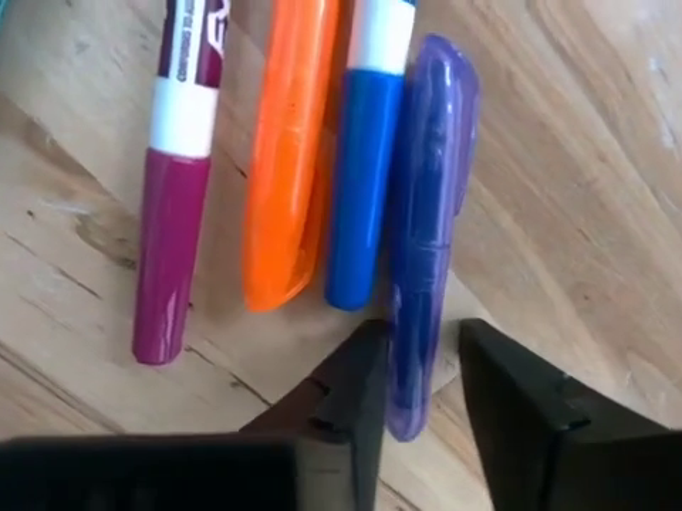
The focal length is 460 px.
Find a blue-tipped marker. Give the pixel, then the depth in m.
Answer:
(364, 185), 0.077 m

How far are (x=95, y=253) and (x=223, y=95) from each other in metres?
0.040

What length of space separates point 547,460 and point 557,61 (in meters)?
0.067

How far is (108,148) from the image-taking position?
88mm

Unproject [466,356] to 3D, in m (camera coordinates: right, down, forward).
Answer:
(0.026, 0.021, 0.093)

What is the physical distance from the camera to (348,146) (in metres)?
0.076

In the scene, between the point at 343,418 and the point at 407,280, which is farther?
the point at 407,280

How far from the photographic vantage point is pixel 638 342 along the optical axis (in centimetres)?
9.6

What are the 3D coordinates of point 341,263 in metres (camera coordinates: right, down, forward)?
(0.000, 0.001, 0.081)

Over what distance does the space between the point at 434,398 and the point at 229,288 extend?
0.051 meters

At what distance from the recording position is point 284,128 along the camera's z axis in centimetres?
7.7

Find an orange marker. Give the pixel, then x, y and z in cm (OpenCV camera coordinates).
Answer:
[287, 156], at (-0.9, -1.6, 7.8)

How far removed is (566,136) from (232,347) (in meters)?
0.079

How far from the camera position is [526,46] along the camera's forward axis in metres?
0.079

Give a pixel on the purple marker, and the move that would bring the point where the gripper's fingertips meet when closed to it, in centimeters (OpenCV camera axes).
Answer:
(421, 213), offset (-0.7, -2.6, -2.8)

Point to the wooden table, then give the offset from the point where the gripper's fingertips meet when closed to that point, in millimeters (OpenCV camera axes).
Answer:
[659,213], offset (44, -28, -20)

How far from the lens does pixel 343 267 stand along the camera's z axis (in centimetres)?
8.1

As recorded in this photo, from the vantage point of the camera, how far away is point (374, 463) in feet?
0.267

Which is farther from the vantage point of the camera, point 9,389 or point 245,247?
point 9,389

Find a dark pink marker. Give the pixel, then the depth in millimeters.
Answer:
(175, 199), 81 millimeters

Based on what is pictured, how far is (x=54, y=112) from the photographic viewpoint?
0.283 feet
